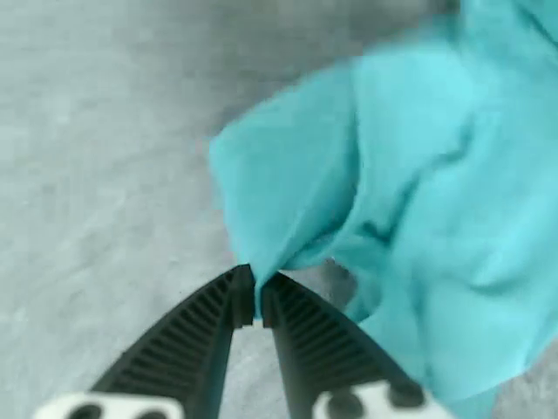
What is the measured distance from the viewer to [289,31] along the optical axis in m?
0.20

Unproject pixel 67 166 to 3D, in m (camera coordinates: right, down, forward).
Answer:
(-0.122, -0.026, 0.229)

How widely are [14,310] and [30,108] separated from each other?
0.13 metres

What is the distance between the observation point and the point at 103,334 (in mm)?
248

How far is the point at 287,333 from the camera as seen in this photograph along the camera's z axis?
0.10 metres

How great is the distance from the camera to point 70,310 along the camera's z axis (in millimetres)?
247

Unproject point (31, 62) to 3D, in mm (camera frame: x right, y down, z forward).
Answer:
(-136, -82, 218)

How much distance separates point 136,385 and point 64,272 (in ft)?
0.63

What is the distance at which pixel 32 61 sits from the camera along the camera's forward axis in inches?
8.58

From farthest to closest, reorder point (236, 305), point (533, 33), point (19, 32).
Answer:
point (19, 32) → point (533, 33) → point (236, 305)

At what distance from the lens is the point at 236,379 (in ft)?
0.80

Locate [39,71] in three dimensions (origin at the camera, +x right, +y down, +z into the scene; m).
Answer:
(-0.132, -0.077, 0.219)

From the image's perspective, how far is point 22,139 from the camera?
0.749ft

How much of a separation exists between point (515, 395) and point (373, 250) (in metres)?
0.13

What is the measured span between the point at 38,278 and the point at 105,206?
66 millimetres

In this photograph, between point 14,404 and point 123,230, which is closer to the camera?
point 123,230

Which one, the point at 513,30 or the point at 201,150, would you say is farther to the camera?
the point at 201,150

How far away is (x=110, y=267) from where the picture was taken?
0.24 meters

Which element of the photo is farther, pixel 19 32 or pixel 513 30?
pixel 19 32

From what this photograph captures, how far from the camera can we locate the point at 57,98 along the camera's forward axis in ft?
0.72

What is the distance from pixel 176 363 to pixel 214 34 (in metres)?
0.17

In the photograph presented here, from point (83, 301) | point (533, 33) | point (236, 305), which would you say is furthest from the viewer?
point (83, 301)

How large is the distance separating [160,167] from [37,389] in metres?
0.17
